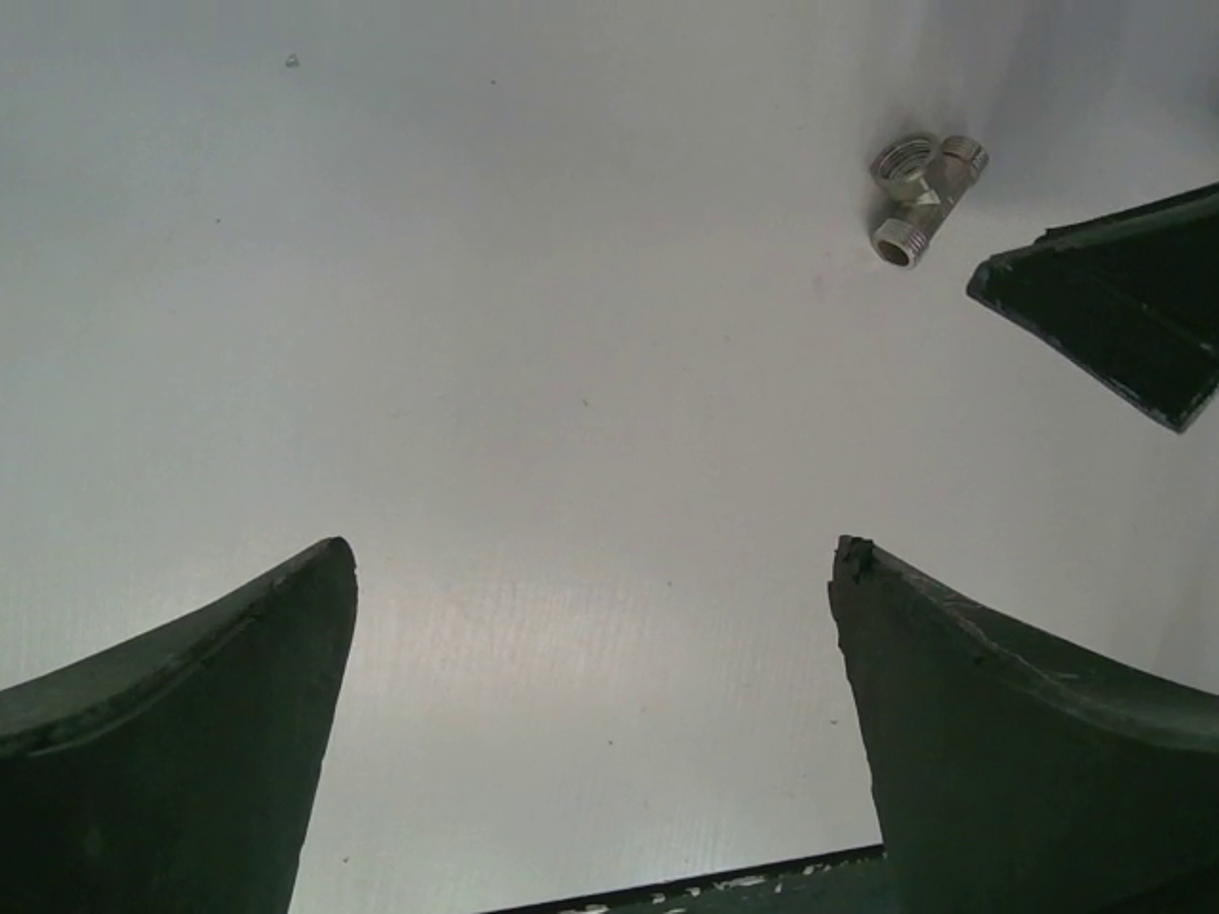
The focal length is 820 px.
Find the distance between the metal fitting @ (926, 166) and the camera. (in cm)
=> Close to 31.0 cm.
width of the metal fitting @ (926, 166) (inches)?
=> 1.4 in, roughly.
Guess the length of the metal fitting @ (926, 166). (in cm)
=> Roughly 5.1 cm at its longest.
